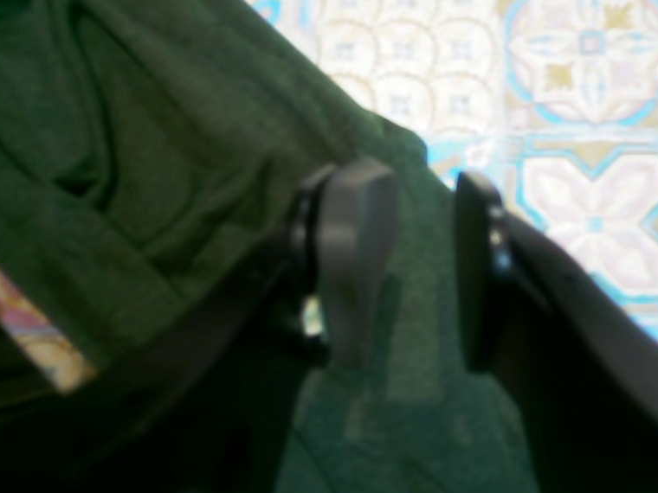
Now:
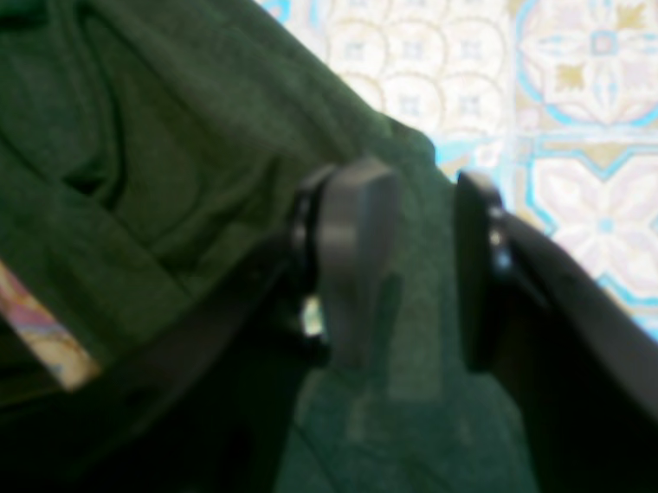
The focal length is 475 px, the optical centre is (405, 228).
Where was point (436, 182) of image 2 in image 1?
[429, 182]
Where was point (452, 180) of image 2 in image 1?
[445, 180]
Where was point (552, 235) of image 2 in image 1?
[546, 234]
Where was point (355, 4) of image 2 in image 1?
[345, 5]
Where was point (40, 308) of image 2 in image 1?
[33, 310]
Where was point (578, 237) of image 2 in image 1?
[569, 236]
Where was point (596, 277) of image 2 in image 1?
[589, 276]
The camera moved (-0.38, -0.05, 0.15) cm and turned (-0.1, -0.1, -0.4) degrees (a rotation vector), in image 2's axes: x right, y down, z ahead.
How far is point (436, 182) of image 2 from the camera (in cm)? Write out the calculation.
In image 1: (429, 182)
Lens distortion: small
Without the rotation = (429, 182) rotated by (0.1, 0.1, 0.4) degrees = (430, 181)
Parallax in x = 430 - 436 = -6 px, too small to triangulate
Depth ≈ 21.3 cm
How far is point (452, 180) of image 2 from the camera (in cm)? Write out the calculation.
In image 1: (445, 180)
Lens distortion: small
Without the rotation = (445, 180) rotated by (0.1, 0.1, 0.4) degrees = (446, 179)
Parallax in x = 446 - 452 = -6 px, too small to triangulate
Depth ≈ 21.6 cm
